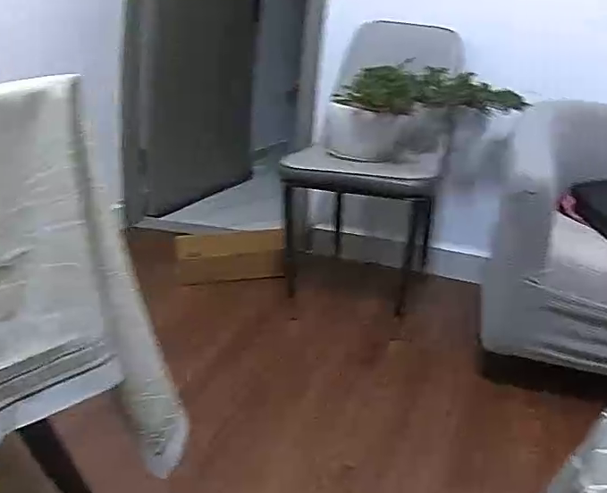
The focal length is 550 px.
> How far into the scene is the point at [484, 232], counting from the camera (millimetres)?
1715 mm
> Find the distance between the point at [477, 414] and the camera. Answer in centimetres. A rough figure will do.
111 cm
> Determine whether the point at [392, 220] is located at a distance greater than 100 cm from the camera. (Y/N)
Y
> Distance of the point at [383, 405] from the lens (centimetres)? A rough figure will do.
115 cm
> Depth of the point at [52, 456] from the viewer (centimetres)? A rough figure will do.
58 cm
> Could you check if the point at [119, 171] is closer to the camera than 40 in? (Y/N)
N
